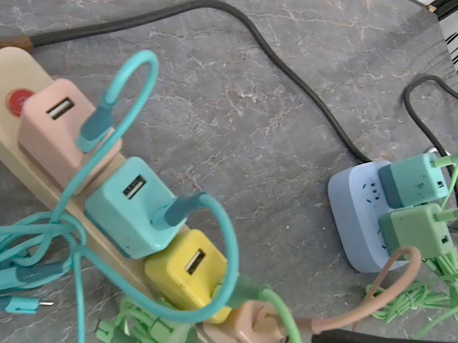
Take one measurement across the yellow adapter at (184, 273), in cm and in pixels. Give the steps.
Physical size ≈ 3.3 cm
Endpoints: (163, 293), (215, 246)
Apparent size = √((215 − 163)² + (293 − 246)²) = 70 px
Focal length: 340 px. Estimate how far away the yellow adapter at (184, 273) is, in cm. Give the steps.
Distance = focal length × physical size ÷ apparent size = 340 × 3.3 ÷ 70 = 16.0 cm
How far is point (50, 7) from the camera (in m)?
0.249
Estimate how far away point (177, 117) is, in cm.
27.9
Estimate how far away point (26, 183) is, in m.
0.202
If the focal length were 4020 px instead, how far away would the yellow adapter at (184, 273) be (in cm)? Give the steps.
Distance = focal length × physical size ÷ apparent size = 4020 × 3.3 ÷ 70 = 189.5 cm
